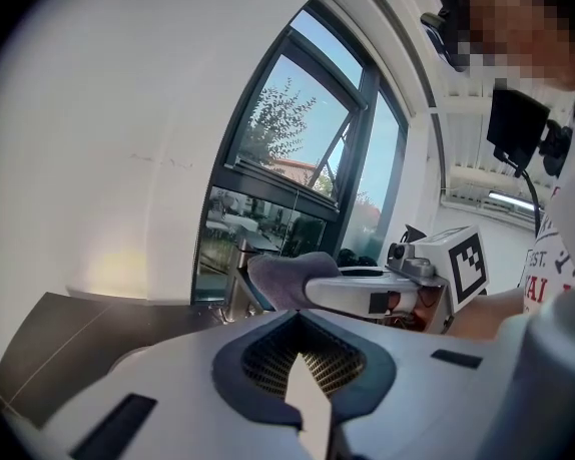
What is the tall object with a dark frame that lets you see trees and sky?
It is a window.
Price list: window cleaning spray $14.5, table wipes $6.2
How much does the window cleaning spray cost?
The window cleaning spray costs $14.5.
At what distance from the camera does the cloth @ column 290, row 276 appear? Report lengths in m.
0.146
Could you check which is nearer to the camera, the spot @ column 239, row 281 or point column 342, row 287?
point column 342, row 287
How far is point column 215, row 295 from where the picture was taken? Report lengths in m.
0.761
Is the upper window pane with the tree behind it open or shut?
Tilted open
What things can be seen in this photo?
There is a white table, a dark-framed window, a white wall, a soft purplish-grey item, a white device with a black-and-white square marker, gripper jaws, and part of a person.
what is distance between point column 370, row 301 and the spot @ column 239, row 281
Report lengths in m.
0.192
